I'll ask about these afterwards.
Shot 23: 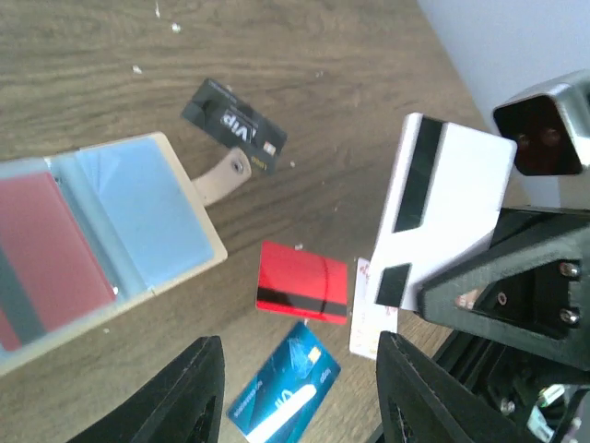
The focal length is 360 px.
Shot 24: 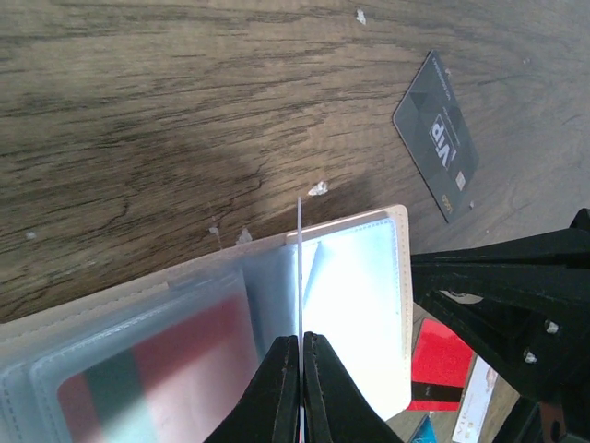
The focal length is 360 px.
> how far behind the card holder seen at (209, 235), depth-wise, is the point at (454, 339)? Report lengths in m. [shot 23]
approximately 0.114 m
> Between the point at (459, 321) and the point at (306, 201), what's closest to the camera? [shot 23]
the point at (459, 321)
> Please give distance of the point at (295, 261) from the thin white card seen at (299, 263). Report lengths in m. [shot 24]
approximately 0.002 m
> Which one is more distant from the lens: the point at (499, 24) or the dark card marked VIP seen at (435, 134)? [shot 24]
the point at (499, 24)
